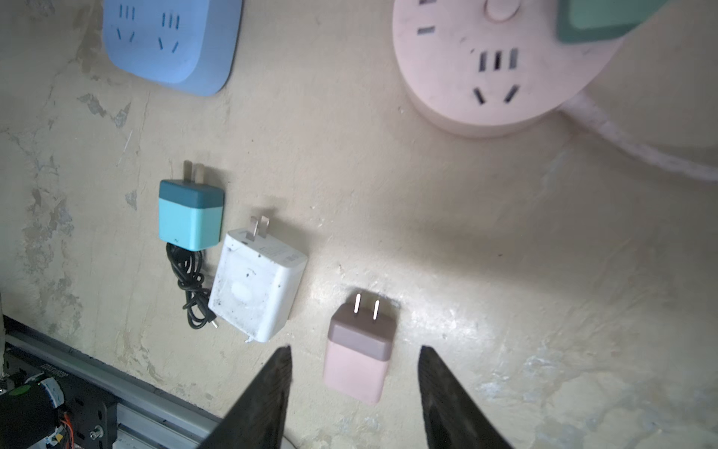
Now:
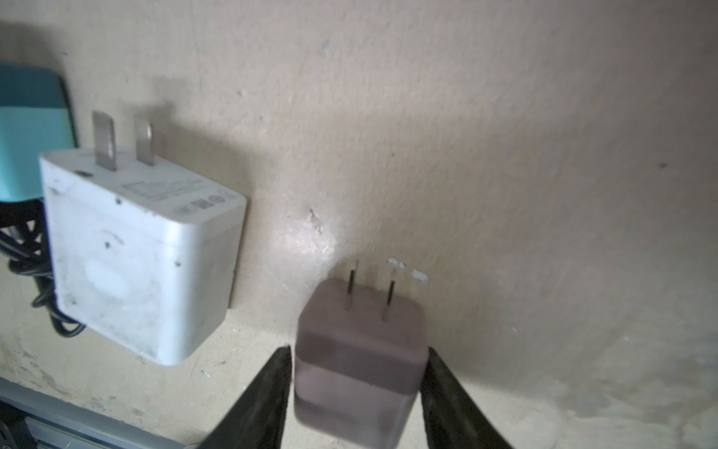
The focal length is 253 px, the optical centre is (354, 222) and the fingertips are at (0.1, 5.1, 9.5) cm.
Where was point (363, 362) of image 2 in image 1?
[360, 342]
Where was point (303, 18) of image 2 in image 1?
[343, 180]
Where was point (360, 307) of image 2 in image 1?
[362, 317]
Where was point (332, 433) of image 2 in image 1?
[343, 388]
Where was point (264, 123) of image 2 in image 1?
[321, 221]
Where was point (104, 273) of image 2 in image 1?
[241, 288]
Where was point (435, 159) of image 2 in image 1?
[400, 245]
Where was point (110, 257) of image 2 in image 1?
[246, 281]
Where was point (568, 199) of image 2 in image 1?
[462, 268]
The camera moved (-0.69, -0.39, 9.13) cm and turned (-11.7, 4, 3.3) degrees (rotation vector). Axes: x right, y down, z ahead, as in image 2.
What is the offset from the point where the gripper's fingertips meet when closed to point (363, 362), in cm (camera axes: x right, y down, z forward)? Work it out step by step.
In image 1: (360, 342)
Lens distortion: small, but non-square pixels can throw off triangulation
Depth ≈ 7.7 cm
Right of the camera ≈ 0.3 cm
Down from the camera ≈ 3.9 cm
Offset = (right, down, depth) − fingertips = (0.3, 3.9, 7.7) − (0.1, 5.1, 9.5) = (0.2, -1.2, -1.8) cm
Would the fingertips close on that exact spot? no
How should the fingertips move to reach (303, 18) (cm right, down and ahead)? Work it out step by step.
In image 1: (343, 180)
Lens distortion: small
Without the rotation = (343, 180) rotated by (11.7, -4, -3.3) degrees = (320, 125)
Shift in y = 125 − 18 = 107 px
Pixels from centre = 125 − 222 = -97 px
Depth = (focal length × move down − pixels from centre × move ahead) / shift = (253 × (-0.39) − (-97) × 9.13) / 107 = (-98.67 − (-885.61)) / 107 = 786.94 / 107 = 7.4 cm
Right of the camera ≈ -1.5 cm
Down from the camera ≈ -5.6 cm
Offset = (right, down, depth) − fingertips = (-1.5, -5.6, 7.4) − (0.1, 5.1, 9.5) = (-1.6, -10.7, -2.1) cm
Would the fingertips close on that exact spot? no
